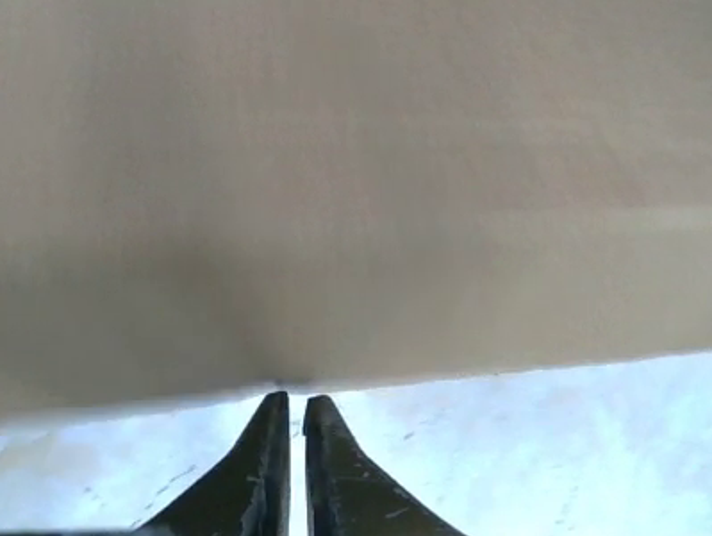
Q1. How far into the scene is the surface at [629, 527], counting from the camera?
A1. 30.4 centimeters

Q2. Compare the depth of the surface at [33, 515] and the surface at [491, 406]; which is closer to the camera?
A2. the surface at [33, 515]

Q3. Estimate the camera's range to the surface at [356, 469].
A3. 10.2 centimeters

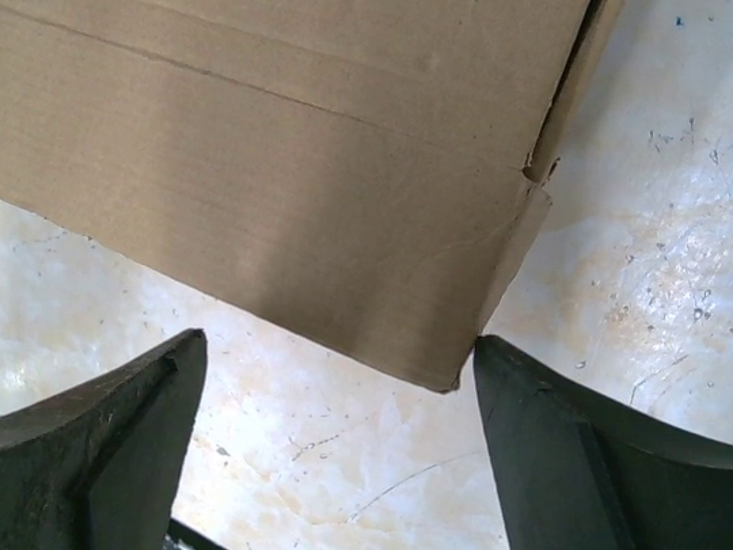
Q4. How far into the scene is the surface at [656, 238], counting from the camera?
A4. 18.2 centimeters

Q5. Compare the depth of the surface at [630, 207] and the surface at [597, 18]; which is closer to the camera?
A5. the surface at [597, 18]

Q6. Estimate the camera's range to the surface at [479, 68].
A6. 12.1 centimeters

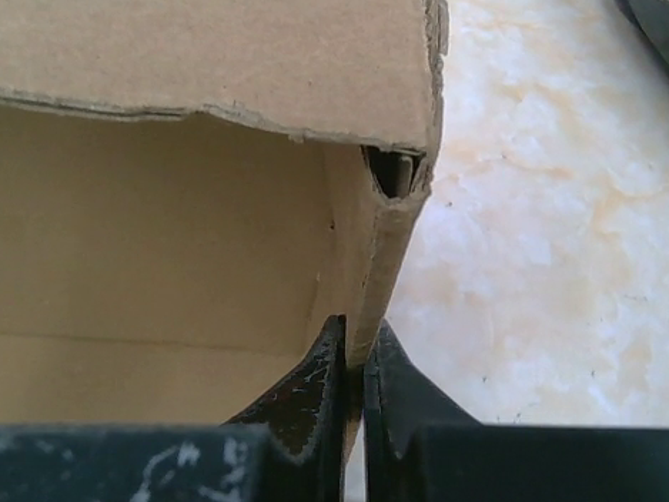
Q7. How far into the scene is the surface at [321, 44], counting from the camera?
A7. 8.8 centimeters

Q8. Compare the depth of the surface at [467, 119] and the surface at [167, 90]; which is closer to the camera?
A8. the surface at [167, 90]

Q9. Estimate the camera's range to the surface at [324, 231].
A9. 18.7 centimeters

